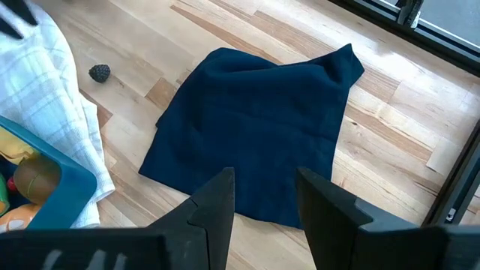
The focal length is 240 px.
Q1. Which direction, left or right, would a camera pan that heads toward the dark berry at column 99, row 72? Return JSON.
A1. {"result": "left"}

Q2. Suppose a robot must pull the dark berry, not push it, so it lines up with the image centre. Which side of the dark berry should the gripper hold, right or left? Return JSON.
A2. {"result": "right"}

